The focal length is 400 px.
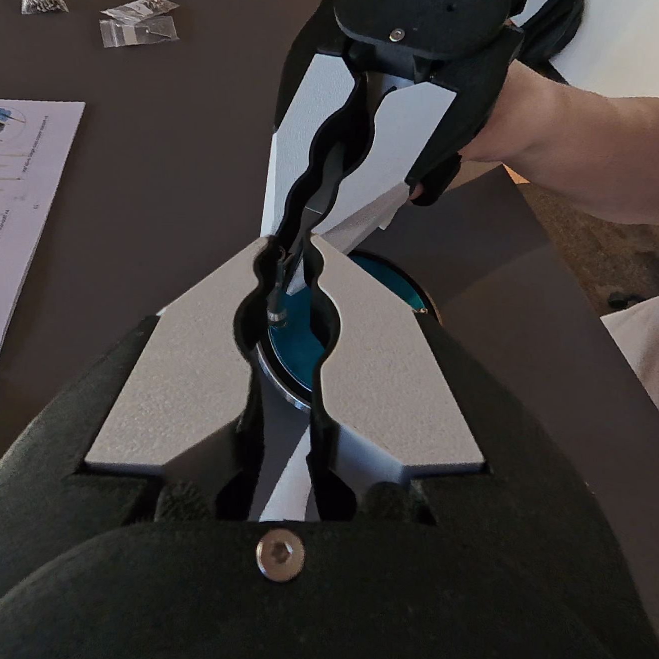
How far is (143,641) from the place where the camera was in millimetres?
47

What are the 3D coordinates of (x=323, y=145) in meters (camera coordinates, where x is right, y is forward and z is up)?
(-0.003, 0.167, 0.082)

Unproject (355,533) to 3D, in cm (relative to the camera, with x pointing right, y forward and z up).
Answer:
(0.3, 5.7, -2.5)

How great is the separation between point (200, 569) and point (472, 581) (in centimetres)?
3.3

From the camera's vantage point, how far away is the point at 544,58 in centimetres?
243.1

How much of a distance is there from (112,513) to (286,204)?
128 mm

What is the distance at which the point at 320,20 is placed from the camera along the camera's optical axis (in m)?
0.165

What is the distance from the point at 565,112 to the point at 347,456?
0.256m

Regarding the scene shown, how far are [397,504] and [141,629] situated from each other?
35 millimetres

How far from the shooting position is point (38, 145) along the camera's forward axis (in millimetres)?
243

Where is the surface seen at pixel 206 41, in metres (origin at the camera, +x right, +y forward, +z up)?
(-0.113, 0.323, 0.263)

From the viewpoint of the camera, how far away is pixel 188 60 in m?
0.307

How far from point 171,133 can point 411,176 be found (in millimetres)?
206

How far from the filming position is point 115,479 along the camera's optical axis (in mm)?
64

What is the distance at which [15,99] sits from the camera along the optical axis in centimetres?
25.6

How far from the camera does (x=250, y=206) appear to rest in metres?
0.253

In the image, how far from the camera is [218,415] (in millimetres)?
73
